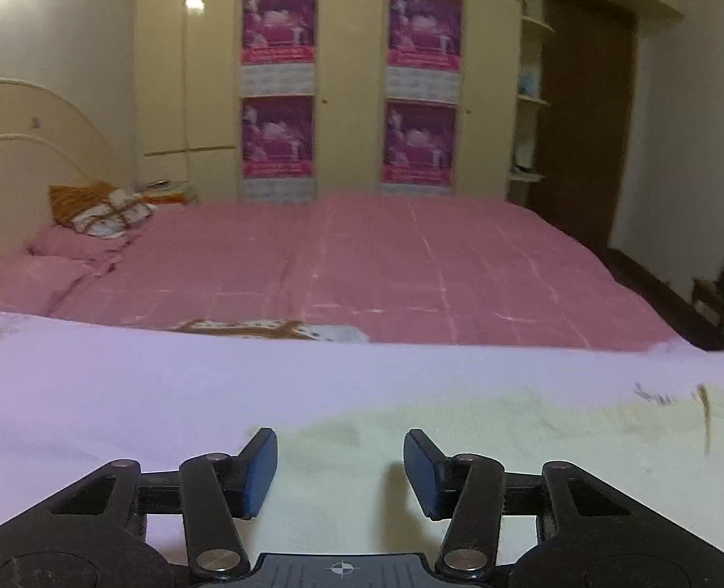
Could you estimate how far the point at 32,277 is from the camera? (Unit: centimetres)
Answer: approx. 89.6 centimeters
Work out how far the point at 667,247 is from the camera's viewpoint. (Unit: centimetres)
Answer: approx. 241.9 centimeters
how far away is the point at 656,272 from the camera in this shot
(Unit: centimetres)
Answer: approx. 256.7 centimeters
What's the depth to the point at 188,269? (Unit: centimetres)
Answer: approx. 109.0 centimeters
